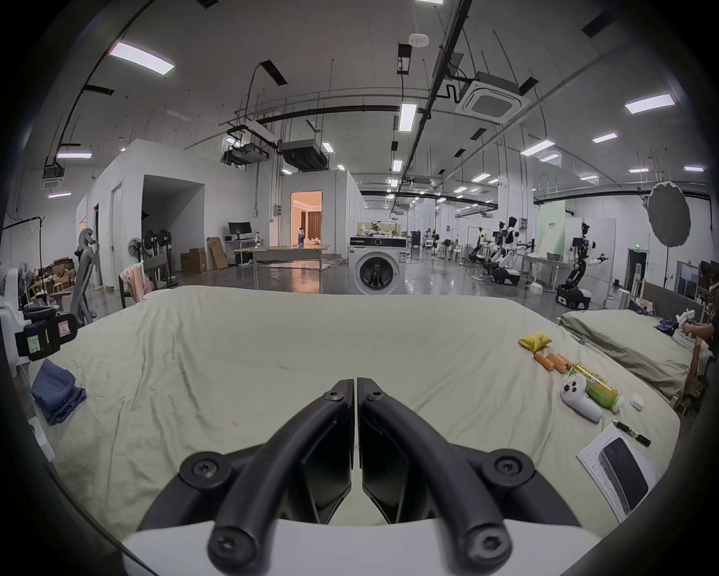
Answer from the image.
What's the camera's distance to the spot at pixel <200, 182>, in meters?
About 4.029 meters
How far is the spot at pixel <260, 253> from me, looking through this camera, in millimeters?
About 2047 millimeters
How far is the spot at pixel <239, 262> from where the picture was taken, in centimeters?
About 562.3 centimeters
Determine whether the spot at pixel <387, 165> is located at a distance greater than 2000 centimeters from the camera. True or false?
False
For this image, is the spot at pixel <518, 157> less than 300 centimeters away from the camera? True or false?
False
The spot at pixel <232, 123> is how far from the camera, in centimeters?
About 423.6 centimeters
